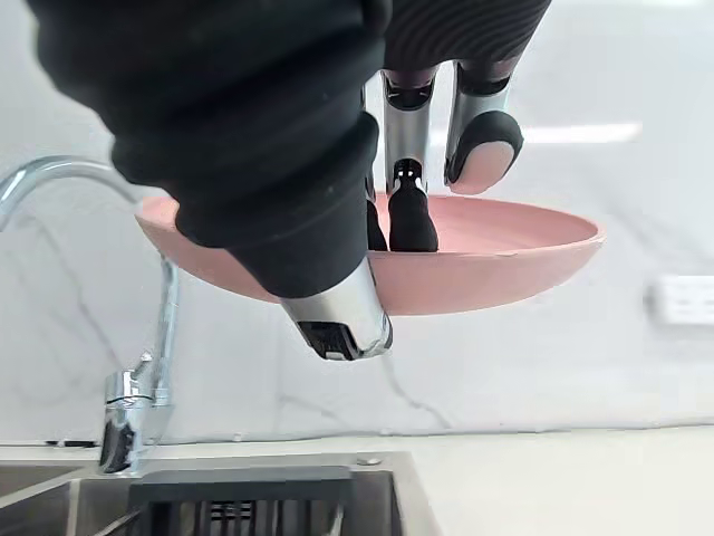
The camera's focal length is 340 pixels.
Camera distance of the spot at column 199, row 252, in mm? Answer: 116
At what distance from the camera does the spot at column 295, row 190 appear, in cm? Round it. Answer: 5
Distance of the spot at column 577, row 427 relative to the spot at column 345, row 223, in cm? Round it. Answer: 56
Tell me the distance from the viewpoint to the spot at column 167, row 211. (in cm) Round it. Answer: 14
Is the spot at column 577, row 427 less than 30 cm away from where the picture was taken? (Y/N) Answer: N
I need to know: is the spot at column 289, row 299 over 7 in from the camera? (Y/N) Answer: N
